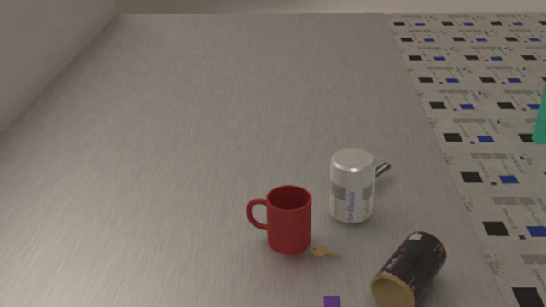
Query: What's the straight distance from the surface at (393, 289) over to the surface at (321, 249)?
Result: ~17 cm.
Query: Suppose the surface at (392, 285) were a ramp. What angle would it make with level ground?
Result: ~89 degrees.
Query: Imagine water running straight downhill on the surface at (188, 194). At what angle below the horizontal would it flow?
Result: ~0 degrees.
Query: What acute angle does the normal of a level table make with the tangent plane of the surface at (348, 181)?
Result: ~0 degrees.
